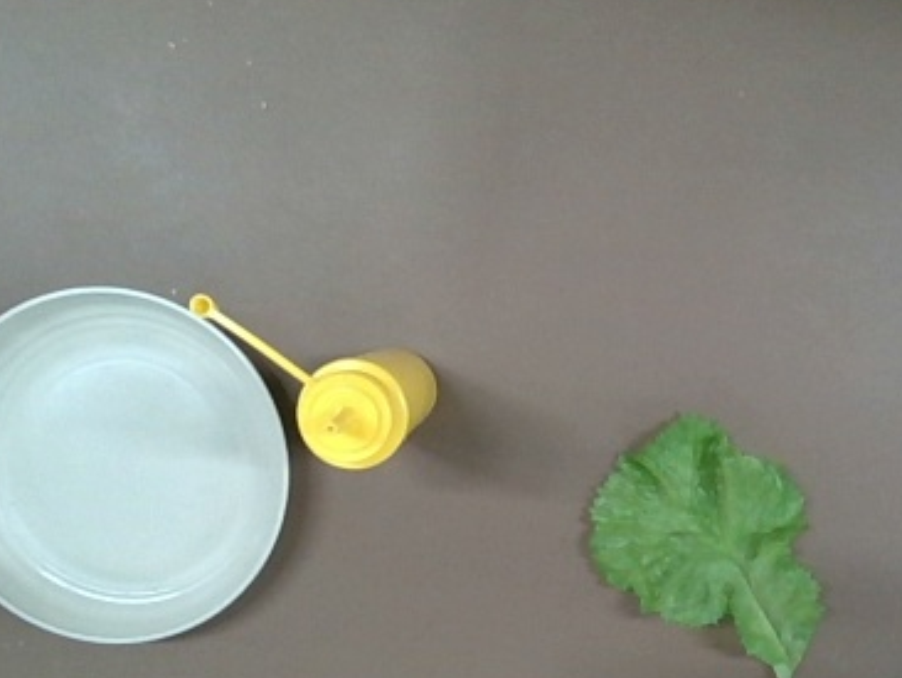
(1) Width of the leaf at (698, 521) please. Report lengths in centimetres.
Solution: 14.4 centimeters
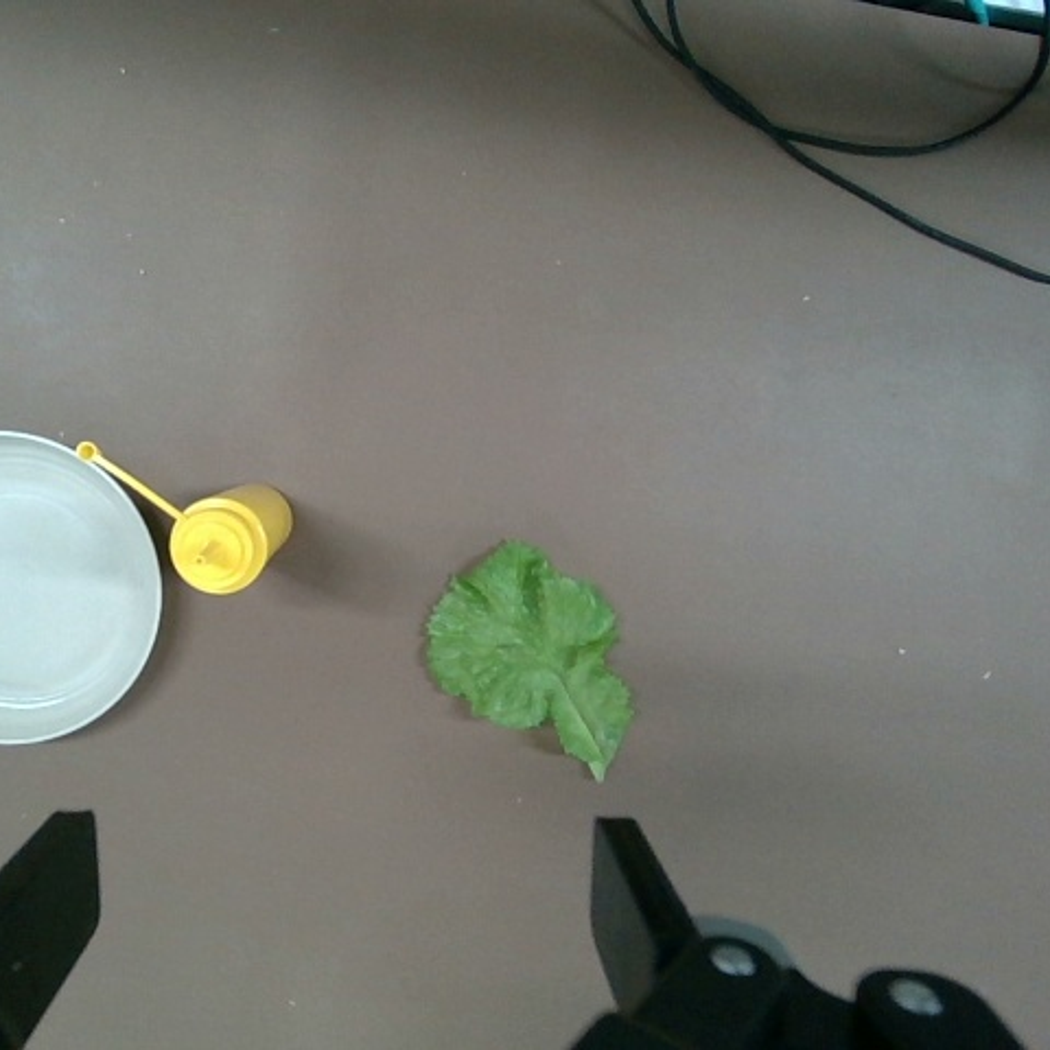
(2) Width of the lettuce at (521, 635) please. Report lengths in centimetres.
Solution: 14.5 centimeters
